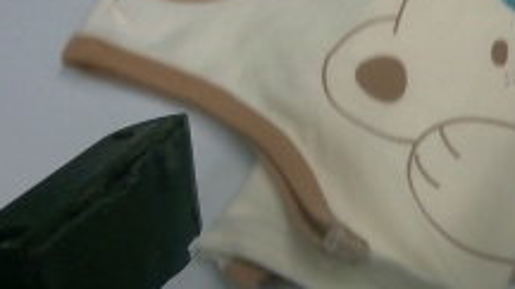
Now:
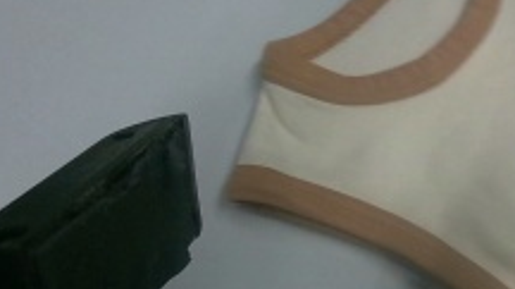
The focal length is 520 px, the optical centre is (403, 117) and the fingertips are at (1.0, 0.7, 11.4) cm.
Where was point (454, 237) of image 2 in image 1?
[244, 93]
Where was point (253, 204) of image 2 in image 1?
[85, 66]
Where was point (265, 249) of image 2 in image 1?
[89, 99]
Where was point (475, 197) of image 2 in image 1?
[268, 64]
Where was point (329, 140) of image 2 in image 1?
[157, 24]
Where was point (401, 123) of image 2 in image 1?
[221, 13]
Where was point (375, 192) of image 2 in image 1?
[187, 61]
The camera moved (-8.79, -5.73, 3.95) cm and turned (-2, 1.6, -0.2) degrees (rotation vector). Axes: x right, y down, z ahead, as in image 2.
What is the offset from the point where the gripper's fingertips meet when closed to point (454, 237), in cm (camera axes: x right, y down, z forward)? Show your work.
In image 1: (244, 93)
Lens distortion: small
With the camera's turn undone = (244, 93) rotated by (2, -1.6, 0.2) degrees = (228, 74)
Disparity in x = 228 − 454 = -226 px
Pixels from centre = 228 − 403 = -175 px
Depth = (focal length × move right − pixels from centre × move ahead) ÷ disparity = (520 × (-8.79) − (-175) × 3.95) ÷ (-226) = (-4570.8 − (-691.25)) ÷ (-226) = -3879.55 ÷ (-226) = 17.2 cm
Right of the camera = (x − centre x) × depth ÷ focal length = (454 − 403) × 17.2 ÷ 520 = 1.7 cm
Down from the camera = (y − centre y) × depth ÷ focal length = (237 − 117) × 17.2 ÷ 520 = 4.0 cm
From the fingertips = (right, down, depth) − fingertips = (1.7, 4.0, 17.2) − (1.0, 0.7, 11.4) = (0.7, 3.3, 5.8) cm
Would the fingertips close on that exact spot? no
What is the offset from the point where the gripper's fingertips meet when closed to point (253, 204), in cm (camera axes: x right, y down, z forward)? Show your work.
In image 1: (85, 66)
Lens distortion: small
With the camera's turn undone = (85, 66) rotated by (2, -1.6, 0.2) degrees = (64, 45)
Disparity in x = 64 − 253 = -189 px
Pixels from centre = 64 − 403 = -339 px
Depth = (focal length × move right − pixels from centre × move ahead) ÷ disparity = (520 × (-8.79) − (-339) × 3.95) ÷ (-189) = (-4570.8 − (-1339.05)) ÷ (-189) = -3231.75 ÷ (-189) = 17.1 cm
Right of the camera = (x − centre x) × depth ÷ focal length = (253 − 403) × 17.1 ÷ 520 = -4.9 cm
Down from the camera = (y − centre y) × depth ÷ focal length = (204 − 117) × 17.1 ÷ 520 = 2.9 cm
From the fingertips = (right, down, depth) − fingertips = (-4.9, 2.9, 17.1) − (1.0, 0.7, 11.4) = (-5.9, 2.2, 5.7) cm
Would the fingertips close on that exact spot? no
